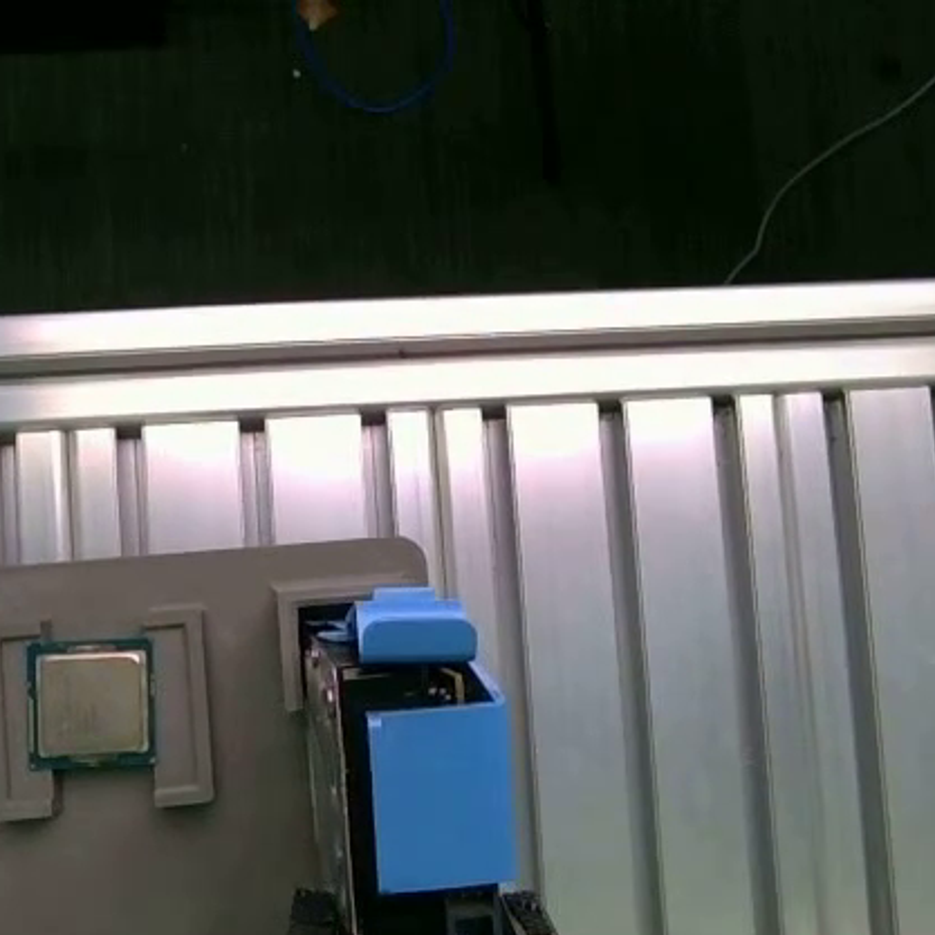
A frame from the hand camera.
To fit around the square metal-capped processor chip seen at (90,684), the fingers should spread 36 mm.
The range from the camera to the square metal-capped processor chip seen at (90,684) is 260 mm.
